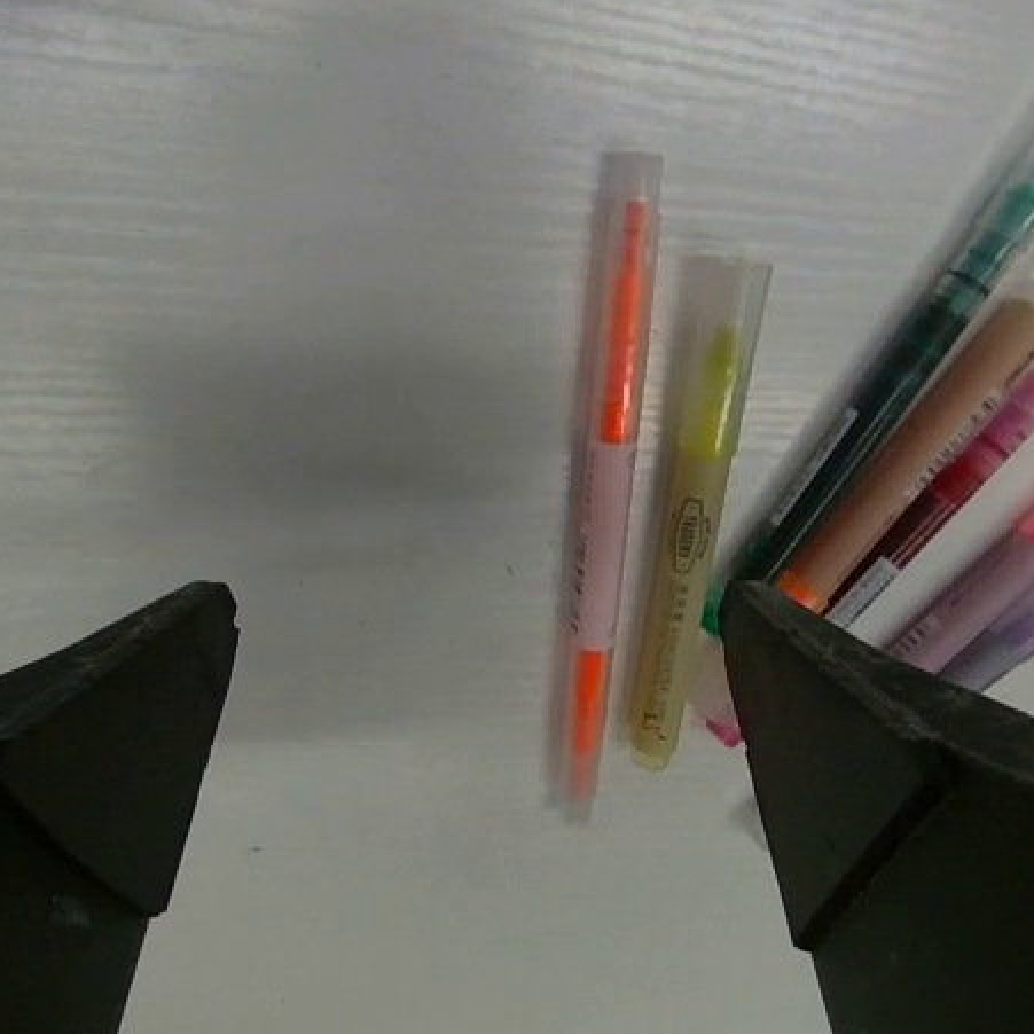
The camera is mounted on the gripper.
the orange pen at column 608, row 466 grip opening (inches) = 0.5
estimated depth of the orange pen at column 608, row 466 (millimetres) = 184
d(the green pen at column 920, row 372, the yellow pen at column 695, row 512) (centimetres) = 5.5
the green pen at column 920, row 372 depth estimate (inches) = 7.3
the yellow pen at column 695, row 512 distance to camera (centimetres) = 18.8
